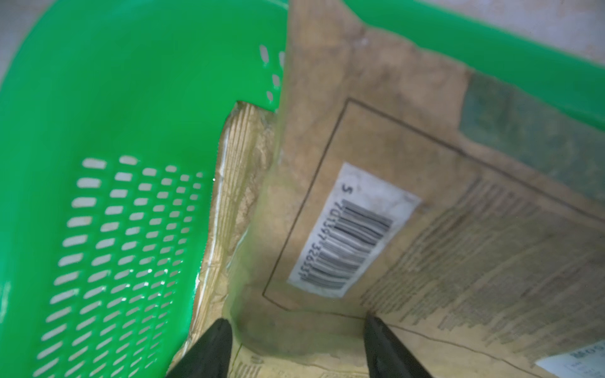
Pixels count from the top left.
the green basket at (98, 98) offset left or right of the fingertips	Left: 6.5 cm.
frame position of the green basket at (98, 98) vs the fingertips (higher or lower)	Higher.
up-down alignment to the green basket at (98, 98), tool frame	Up: 8.5 cm.
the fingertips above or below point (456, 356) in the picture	Above.
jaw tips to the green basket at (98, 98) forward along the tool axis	1.1 cm.
